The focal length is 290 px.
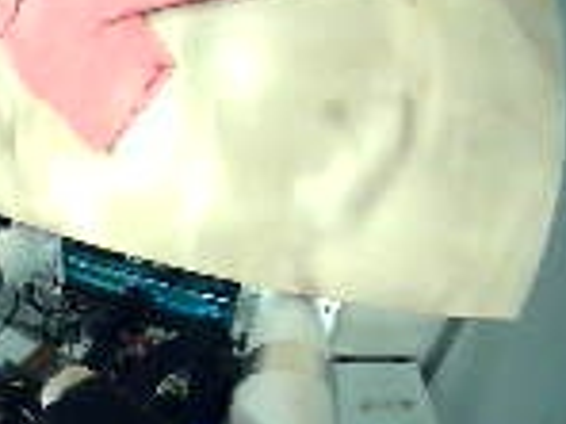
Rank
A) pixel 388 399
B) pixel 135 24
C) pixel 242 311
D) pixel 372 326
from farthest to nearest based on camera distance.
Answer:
pixel 372 326, pixel 388 399, pixel 242 311, pixel 135 24

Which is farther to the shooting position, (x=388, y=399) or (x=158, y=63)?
(x=388, y=399)

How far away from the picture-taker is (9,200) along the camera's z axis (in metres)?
0.34

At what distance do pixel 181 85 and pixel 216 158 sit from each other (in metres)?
0.09

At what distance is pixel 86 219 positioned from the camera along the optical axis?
0.34 metres

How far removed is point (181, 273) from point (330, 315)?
0.728 ft

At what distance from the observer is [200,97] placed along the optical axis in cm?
30.3

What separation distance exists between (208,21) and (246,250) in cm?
27.2

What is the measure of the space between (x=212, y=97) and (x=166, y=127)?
0.07 metres

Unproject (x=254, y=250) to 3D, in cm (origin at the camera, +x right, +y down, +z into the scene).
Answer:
(-3.3, 4.6, 35.2)

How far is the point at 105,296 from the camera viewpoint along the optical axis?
0.43 meters

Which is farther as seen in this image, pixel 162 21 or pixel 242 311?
pixel 242 311

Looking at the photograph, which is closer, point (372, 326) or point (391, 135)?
point (391, 135)

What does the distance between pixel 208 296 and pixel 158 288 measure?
0.08 metres

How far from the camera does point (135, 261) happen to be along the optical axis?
1.361 ft

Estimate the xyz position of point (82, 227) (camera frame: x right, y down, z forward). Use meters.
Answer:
(-0.282, 0.028, 0.347)

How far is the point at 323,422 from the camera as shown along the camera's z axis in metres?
0.21

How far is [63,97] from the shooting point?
294mm

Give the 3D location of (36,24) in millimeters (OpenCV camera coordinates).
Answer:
(-319, -269, 248)

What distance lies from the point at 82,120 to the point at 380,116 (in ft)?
1.20

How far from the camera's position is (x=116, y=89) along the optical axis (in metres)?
0.29

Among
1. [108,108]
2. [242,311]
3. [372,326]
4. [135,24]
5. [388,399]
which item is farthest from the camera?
[372,326]

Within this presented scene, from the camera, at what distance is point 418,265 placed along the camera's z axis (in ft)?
1.17
